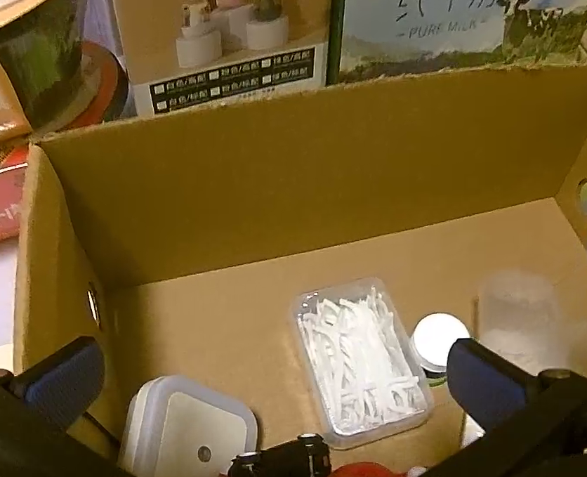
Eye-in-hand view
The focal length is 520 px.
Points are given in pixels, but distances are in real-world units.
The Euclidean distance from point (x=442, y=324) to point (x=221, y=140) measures 147 millimetres.
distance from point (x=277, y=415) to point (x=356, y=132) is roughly 153 millimetres
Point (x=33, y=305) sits 166 millimetres from the camera.
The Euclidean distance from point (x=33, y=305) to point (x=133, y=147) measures 89 millimetres.
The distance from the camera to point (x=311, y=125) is 243 millimetres.
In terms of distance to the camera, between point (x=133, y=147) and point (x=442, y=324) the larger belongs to point (x=442, y=324).
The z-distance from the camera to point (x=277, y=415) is 269 millimetres.
